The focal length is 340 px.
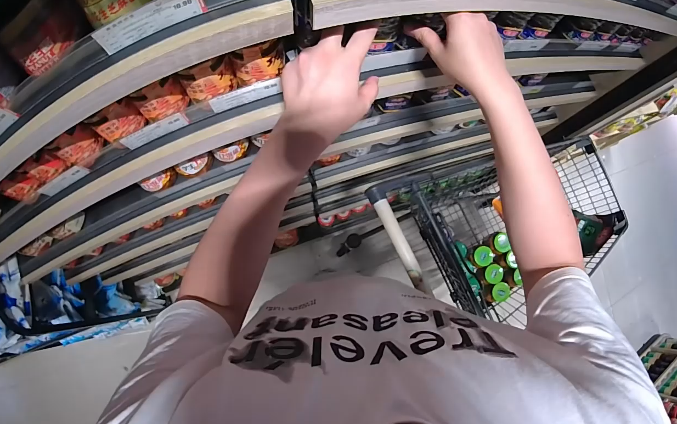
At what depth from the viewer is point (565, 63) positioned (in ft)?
1.569

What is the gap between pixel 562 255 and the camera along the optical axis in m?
0.324

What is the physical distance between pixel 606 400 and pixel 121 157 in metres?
0.584

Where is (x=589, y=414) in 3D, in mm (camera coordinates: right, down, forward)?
(171, 140, 154)

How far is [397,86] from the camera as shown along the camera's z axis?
429mm

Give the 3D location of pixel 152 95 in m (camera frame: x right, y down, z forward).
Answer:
(-0.214, -0.133, 0.325)

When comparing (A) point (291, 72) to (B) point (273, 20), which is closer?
(B) point (273, 20)

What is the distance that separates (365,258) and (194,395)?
49.71 inches

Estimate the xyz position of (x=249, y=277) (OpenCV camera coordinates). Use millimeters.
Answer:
(-103, 72, 372)

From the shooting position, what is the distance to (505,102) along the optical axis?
32.2 centimetres

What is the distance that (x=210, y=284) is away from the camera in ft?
1.112

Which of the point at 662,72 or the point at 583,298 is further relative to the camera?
the point at 662,72

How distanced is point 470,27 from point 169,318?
17.10 inches

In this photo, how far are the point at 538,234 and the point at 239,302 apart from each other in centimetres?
35.5

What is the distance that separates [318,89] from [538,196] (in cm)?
26.3

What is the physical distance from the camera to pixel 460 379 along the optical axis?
210 millimetres

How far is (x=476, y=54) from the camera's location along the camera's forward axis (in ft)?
1.028

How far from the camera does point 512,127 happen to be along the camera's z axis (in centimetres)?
32.4

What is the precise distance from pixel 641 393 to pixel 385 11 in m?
0.395

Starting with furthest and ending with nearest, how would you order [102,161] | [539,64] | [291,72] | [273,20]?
[539,64] > [102,161] > [291,72] > [273,20]

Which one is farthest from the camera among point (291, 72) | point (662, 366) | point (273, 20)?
point (662, 366)

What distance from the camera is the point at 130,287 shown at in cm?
105.7

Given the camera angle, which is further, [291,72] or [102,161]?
[102,161]
